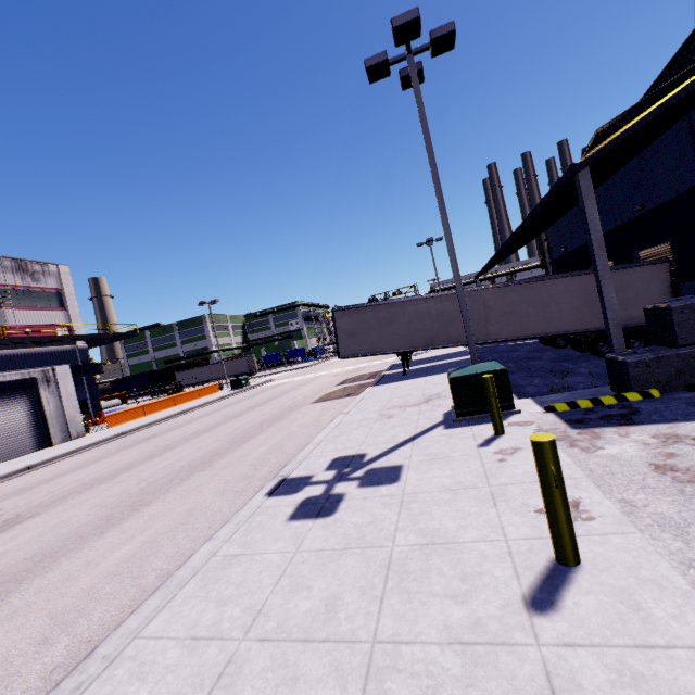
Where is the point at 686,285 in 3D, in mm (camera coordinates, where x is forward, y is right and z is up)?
(14359, 14023, 2580)

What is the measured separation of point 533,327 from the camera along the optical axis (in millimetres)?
16469

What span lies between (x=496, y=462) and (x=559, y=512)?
258cm

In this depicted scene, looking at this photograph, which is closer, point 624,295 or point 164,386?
point 624,295

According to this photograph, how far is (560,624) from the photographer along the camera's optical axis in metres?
2.65

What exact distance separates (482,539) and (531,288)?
50.0 ft

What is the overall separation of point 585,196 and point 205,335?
7907cm

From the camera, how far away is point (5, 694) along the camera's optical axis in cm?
351

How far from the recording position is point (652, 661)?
227 cm

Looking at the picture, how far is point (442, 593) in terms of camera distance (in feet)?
10.5

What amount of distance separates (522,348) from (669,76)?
49.6ft

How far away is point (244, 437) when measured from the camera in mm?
13117

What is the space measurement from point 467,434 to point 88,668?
6448 mm

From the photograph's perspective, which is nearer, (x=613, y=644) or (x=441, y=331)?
(x=613, y=644)

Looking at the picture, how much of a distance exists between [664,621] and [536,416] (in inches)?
226

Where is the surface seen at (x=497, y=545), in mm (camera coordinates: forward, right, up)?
(3689, 1597, -2104)

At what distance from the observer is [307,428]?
40.2 ft

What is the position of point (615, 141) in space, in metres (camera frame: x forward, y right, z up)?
(8.22, 6.33, 4.87)

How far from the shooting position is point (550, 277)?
52.9ft

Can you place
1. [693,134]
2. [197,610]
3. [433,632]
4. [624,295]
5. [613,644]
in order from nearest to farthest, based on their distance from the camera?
[613,644] → [433,632] → [197,610] → [693,134] → [624,295]

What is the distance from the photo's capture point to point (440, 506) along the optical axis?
4.71 metres

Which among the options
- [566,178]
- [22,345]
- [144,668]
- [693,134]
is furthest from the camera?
[22,345]

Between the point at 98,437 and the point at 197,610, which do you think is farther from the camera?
the point at 98,437
